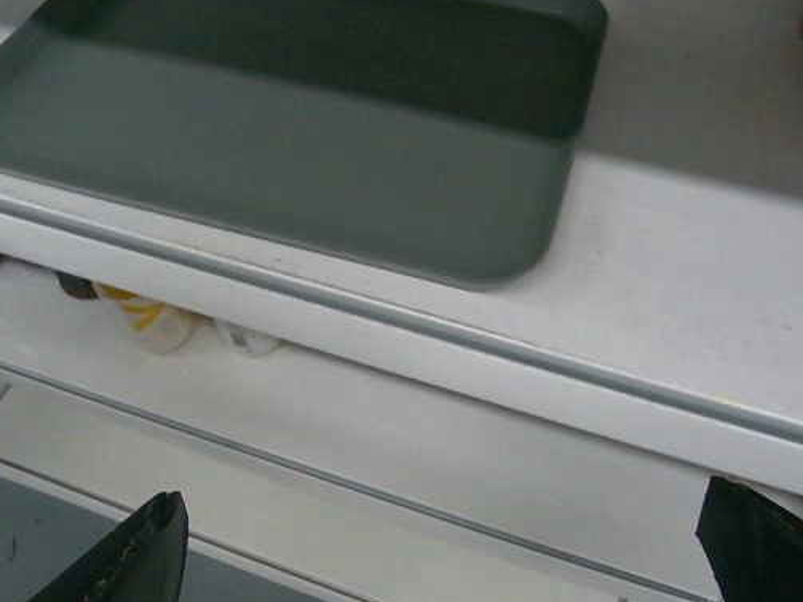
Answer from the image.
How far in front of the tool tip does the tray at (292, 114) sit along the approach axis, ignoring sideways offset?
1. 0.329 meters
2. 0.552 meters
1

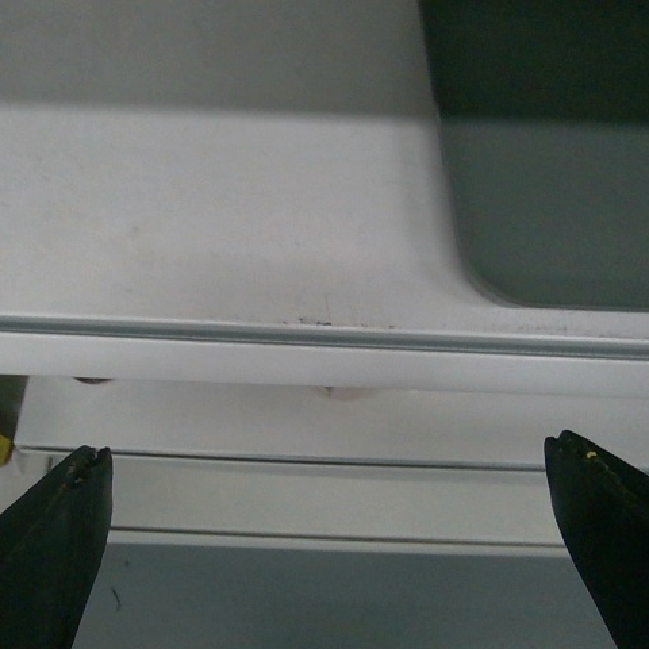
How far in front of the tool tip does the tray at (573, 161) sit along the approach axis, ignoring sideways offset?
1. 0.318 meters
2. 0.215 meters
2

